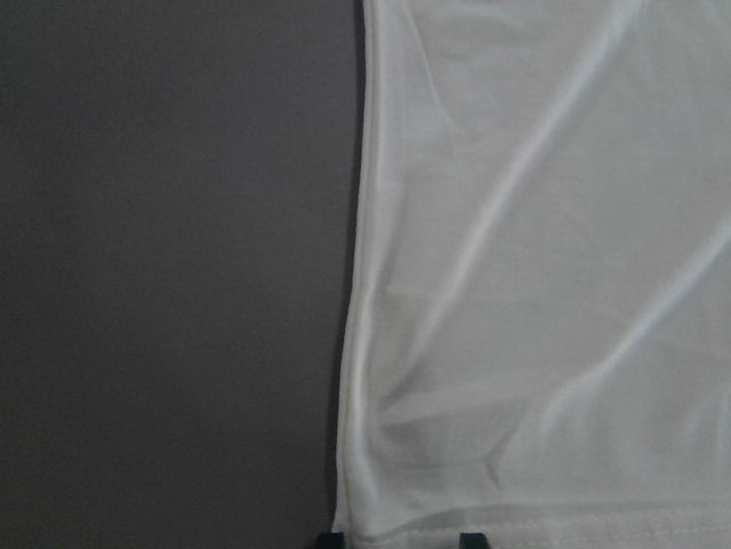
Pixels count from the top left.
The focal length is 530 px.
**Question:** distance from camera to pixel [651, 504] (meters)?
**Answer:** Looks like 0.166m.

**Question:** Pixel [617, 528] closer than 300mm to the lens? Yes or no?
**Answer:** yes

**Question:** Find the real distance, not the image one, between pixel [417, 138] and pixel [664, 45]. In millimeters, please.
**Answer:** That's roughly 95mm.

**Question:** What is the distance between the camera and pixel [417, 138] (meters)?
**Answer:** 0.165m or so.

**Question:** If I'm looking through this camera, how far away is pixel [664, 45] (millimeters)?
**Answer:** I'd say 182mm.

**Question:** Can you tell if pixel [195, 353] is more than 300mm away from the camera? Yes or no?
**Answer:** no

